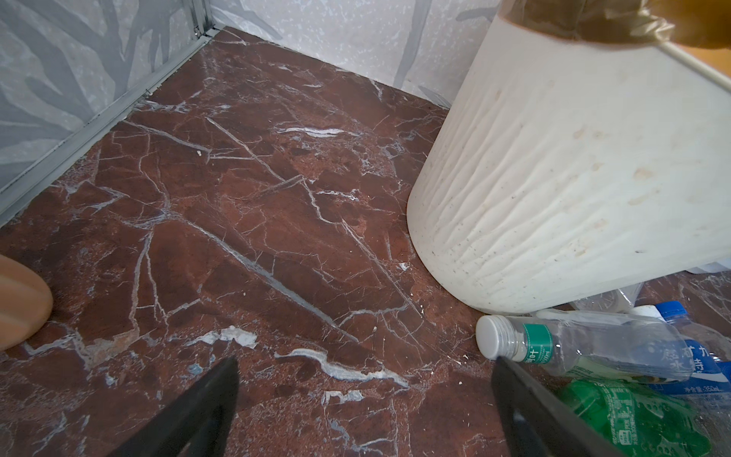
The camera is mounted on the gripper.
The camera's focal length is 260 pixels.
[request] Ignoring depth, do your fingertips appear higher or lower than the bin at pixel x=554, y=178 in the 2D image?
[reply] lower
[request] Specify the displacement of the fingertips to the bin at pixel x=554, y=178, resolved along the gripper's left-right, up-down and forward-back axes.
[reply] 12 cm right, 4 cm up, 9 cm forward
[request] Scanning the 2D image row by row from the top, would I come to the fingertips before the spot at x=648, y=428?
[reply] yes
